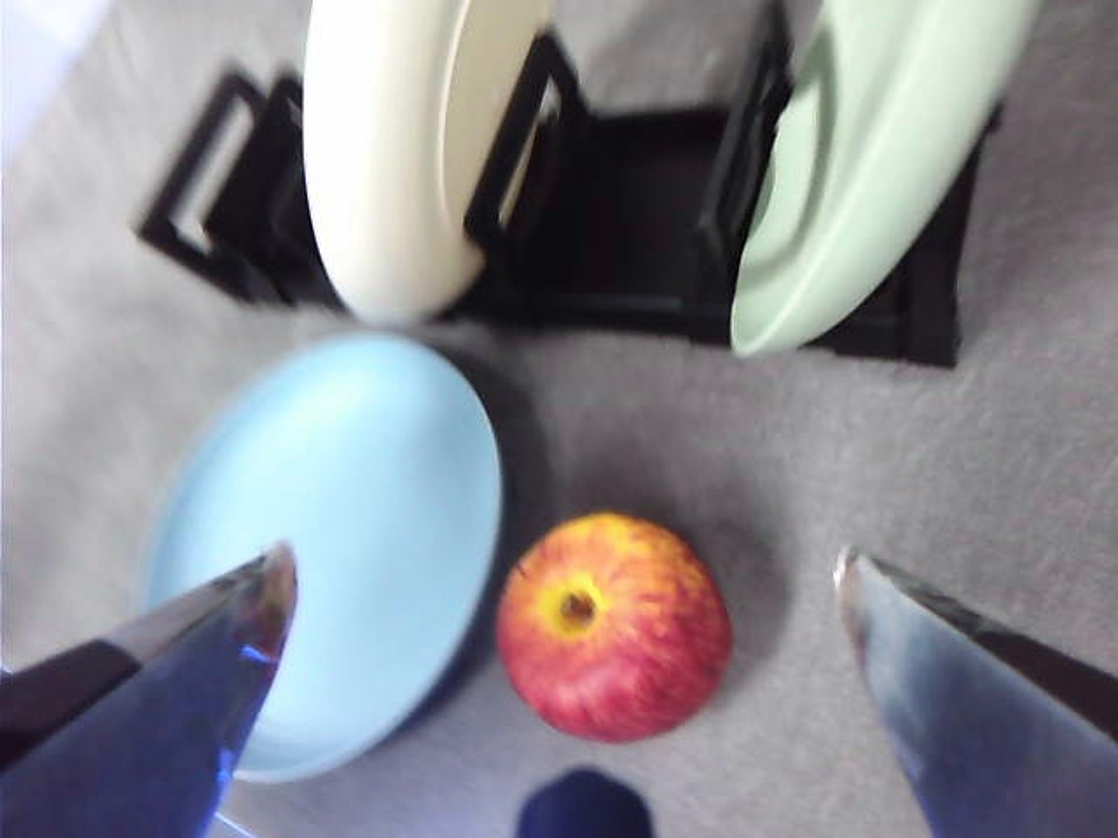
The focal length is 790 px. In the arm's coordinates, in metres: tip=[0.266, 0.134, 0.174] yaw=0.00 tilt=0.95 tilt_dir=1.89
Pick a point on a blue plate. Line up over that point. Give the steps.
Blue plate: pixel (324, 542)
Going straight down, the gripper lands at: (759, 716)
Offset right in the picture ≈ -0.197 m
Offset up in the picture ≈ 0.088 m
Picture right, in the arm's axes = (cos(yaw), sin(yaw)) = (cos(0.00), sin(0.00)) = (1.000, 0.000)
Picture up, in the arm's axes = (-sin(yaw), cos(yaw)) = (0.000, 1.000)
Move = offset right × picture right + offset up × picture up = -0.197 × (1.000, 0.000) + 0.088 × (0.000, 1.000) = (-0.197, 0.088) m
Goal = tip + move = (0.266, 0.134) + (-0.197, 0.088) = (0.069, 0.222) m
Length of the move = √((-0.197)² + 0.088²) = 0.216 m
Already lined up (within 0.02 m)? 0.216 ≥ 0.02, so no
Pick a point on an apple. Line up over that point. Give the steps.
Apple: pixel (614, 624)
Going straight down, the gripper lands at: (759, 716)
Offset right in the picture ≈ -0.029 m
Offset up in the picture ≈ 0.018 m
Picture right, in the arm's axes = (cos(yaw), sin(yaw)) = (cos(0.00), sin(0.00)) = (1.000, 0.000)
Picture up, in the arm's axes = (-sin(yaw), cos(yaw)) = (0.000, 1.000)
Move = offset right × picture right + offset up × picture up = -0.029 × (1.000, 0.000) + 0.018 × (0.000, 1.000) = (-0.029, 0.018) m
Goal = tip + move = (0.266, 0.134) + (-0.029, 0.018) = (0.237, 0.152) m
Length of the move = √((-0.029)² + 0.018²) = 0.034 m
Already lined up (within 0.02 m)? 0.034 ≥ 0.02, so no
